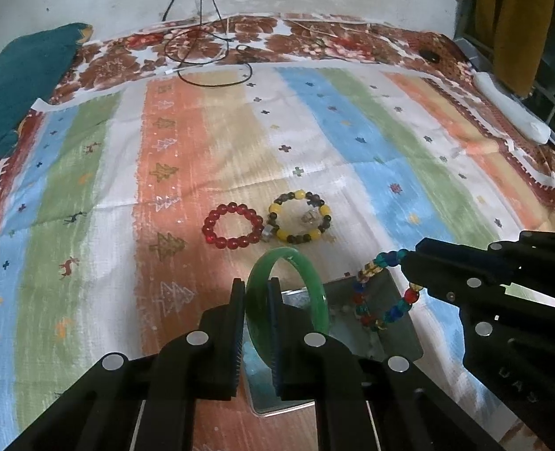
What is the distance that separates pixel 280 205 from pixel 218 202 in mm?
79

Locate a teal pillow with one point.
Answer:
[11,89]

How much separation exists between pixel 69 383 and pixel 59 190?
0.975 ft

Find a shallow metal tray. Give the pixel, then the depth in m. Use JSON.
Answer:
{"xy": [396, 328], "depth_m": 0.235}

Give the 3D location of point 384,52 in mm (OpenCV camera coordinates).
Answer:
(396, -609, 771)

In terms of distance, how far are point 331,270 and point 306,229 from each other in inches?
2.36

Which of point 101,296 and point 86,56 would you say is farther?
point 86,56

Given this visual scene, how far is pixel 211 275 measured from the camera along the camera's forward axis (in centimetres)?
27.8

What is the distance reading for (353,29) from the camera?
2.618ft

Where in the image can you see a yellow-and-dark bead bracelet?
(301, 217)

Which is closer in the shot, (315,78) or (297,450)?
(297,450)

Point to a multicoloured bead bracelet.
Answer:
(383, 297)

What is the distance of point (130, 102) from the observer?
480mm

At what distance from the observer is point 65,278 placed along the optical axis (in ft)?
0.815

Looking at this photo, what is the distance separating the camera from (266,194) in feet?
1.172

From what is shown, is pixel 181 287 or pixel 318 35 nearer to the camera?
pixel 181 287

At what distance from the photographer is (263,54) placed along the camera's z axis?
0.663 m

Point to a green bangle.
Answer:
(317, 283)

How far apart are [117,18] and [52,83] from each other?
0.353 m

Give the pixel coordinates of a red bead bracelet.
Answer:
(235, 226)

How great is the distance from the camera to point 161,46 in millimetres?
642

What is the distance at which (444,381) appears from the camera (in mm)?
215

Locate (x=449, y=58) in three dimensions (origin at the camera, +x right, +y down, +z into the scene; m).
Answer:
(0.732, -0.676, 0.799)
